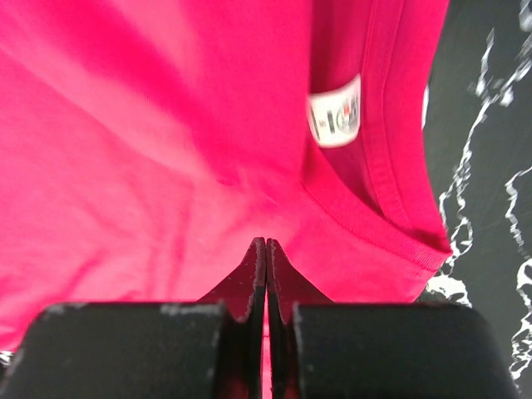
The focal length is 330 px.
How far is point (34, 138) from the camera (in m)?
0.186
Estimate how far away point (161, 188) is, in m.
0.194
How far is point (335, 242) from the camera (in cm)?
19.5
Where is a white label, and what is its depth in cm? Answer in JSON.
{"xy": [336, 112], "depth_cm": 14.7}
